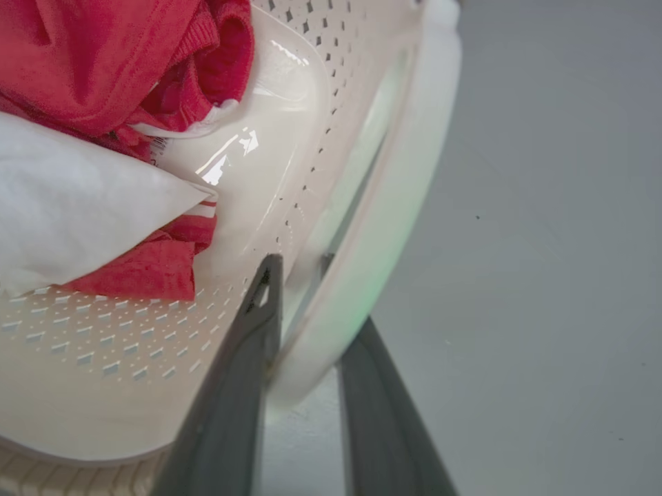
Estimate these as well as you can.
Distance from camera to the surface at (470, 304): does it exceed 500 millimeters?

no

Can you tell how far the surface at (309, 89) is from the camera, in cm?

21.8 centimeters, roughly.

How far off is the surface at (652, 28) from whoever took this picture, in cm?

Estimated at 24.0 centimeters.

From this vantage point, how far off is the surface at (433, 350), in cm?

That's 26.6 centimeters.

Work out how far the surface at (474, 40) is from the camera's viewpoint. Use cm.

Its depth is about 24.0 centimeters.

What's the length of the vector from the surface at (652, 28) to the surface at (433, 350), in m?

Somewhere around 0.273 meters.

